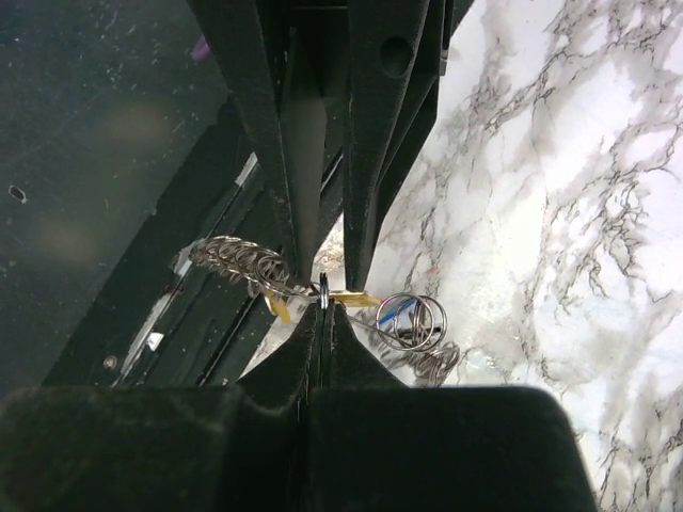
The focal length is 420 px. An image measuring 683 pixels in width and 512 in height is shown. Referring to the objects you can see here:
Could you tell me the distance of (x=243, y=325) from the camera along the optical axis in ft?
1.177

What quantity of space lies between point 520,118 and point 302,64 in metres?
0.289

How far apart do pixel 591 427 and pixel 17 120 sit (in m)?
0.593

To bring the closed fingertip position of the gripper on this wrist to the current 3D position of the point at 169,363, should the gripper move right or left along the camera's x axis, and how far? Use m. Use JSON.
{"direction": "left", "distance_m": 0.145}

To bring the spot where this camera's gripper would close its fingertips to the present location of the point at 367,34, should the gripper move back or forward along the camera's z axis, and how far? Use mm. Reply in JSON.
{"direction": "back", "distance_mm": 49}

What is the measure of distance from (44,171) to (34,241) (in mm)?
71

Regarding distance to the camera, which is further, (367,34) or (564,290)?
(564,290)

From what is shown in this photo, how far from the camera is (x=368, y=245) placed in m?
0.143

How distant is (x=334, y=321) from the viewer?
0.128 metres

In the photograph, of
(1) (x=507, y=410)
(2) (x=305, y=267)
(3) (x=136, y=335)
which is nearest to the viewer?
(1) (x=507, y=410)

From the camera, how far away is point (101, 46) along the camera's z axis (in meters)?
0.427

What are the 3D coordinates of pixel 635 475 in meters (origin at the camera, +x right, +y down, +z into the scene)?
(0.211, 0.157, 0.300)

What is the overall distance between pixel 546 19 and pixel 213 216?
0.350 meters

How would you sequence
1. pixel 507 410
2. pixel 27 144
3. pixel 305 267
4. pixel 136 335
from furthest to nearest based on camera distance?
pixel 27 144 → pixel 136 335 → pixel 305 267 → pixel 507 410

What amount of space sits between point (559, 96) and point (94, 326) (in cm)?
45.6

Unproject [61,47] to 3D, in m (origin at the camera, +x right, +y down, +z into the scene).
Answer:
(-0.296, -0.221, 0.433)

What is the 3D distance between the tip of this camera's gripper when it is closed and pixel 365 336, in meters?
0.200

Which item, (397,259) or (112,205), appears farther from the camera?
(112,205)

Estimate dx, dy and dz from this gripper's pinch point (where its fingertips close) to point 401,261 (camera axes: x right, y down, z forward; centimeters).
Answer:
(5.4, -1.7, 20.1)

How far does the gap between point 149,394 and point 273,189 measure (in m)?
0.104

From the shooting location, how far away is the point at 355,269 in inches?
5.62

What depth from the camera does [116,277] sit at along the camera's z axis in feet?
1.232

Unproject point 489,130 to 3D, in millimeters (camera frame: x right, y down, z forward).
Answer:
(126, -111, 363)

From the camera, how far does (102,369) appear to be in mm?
360

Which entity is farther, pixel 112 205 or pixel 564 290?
pixel 112 205

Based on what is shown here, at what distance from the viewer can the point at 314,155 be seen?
154 mm

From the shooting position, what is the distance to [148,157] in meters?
0.395
